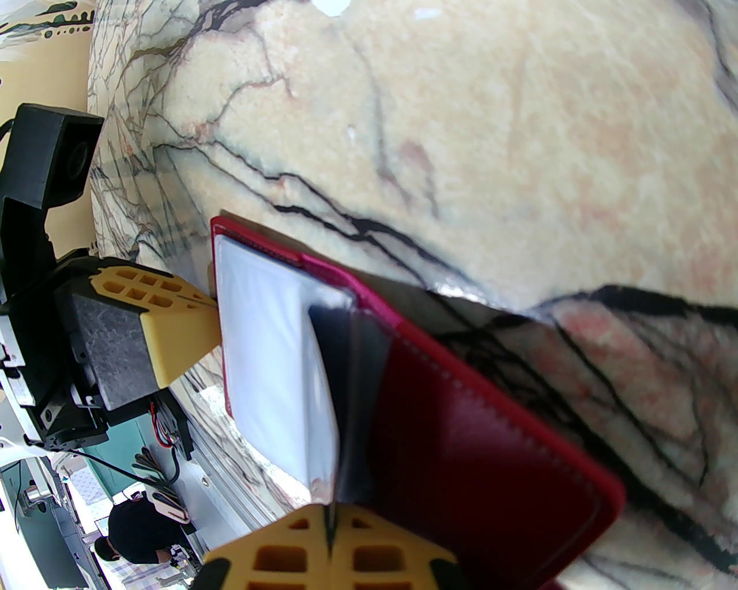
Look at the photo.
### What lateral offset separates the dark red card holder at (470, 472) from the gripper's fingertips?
Right by 2.9 centimetres

